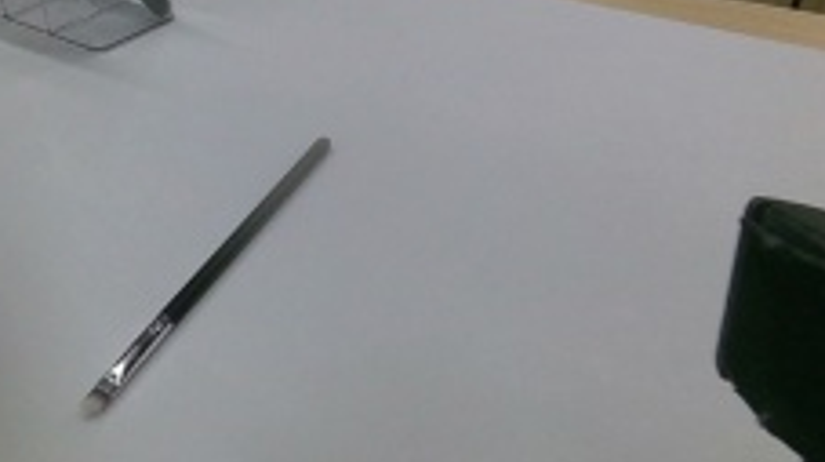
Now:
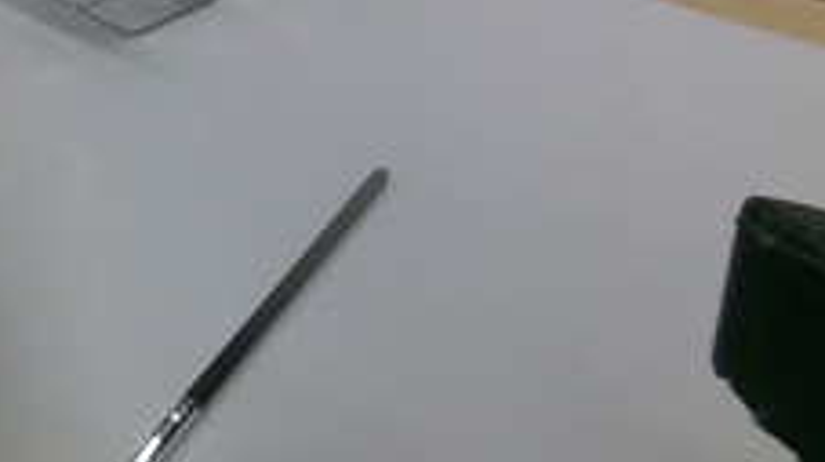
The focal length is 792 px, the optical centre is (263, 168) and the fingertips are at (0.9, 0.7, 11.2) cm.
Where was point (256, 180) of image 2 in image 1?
[213, 157]
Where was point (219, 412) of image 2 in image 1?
[190, 331]
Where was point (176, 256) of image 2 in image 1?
[145, 217]
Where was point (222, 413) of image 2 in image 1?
[192, 331]
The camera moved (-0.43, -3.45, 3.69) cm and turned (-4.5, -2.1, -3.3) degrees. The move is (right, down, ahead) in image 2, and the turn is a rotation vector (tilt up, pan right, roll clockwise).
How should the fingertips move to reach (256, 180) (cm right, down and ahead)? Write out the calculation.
In image 1: (213, 157)
Lens distortion: small
Corrected for the turn = (213, 157) rotated by (4.5, 2.1, 3.3) degrees = (244, 93)
Disparity in y = 93 - 180 = -87 px
Pixels from centre = 93 - 168 = -75 px
Depth = (focal length * move down - pixels from centre * move ahead) / disparity = (792 * (-3.45) - (-75) * 3.69) / (-87) = (-2732.4 - (-276.75)) / (-87) = -2455.65 / (-87) = 28.2 cm
Right of the camera = (x - centre x) * depth / focal length = (256 - 263) * 28.2 / 792 = -0.2 cm
Down from the camera = (y - centre y) * depth / focal length = (180 - 168) * 28.2 / 792 = 0.4 cm
Offset = (right, down, depth) - fingertips = (-0.2, 0.4, 28.2) - (0.9, 0.7, 11.2) = (-1.1, -0.3, 17.0) cm
Would closing now pinch that exact spot? no
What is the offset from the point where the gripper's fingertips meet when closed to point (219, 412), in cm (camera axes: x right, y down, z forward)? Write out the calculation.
In image 1: (190, 331)
Lens distortion: small
Corrected for the turn = (190, 331) rotated by (4.5, 2.1, 3.3) degrees = (213, 263)
Disparity in y = 263 - 412 = -149 px
Pixels from centre = 263 - 168 = 95 px
Depth = (focal length * move down - pixels from centre * move ahead) / disparity = (792 * (-3.45) - 95 * 3.69) / (-149) = (-2732.4 - 350.55) / (-149) = -3082.95 / (-149) = 20.7 cm
Right of the camera = (x - centre x) * depth / focal length = (219 - 263) * 20.7 / 792 = -1.1 cm
Down from the camera = (y - centre y) * depth / focal length = (412 - 168) * 20.7 / 792 = 6.4 cm
Offset = (right, down, depth) - fingertips = (-1.1, 6.4, 20.7) - (0.9, 0.7, 11.2) = (-2.0, 5.7, 9.5) cm
Would closing now pinch that exact spot? no
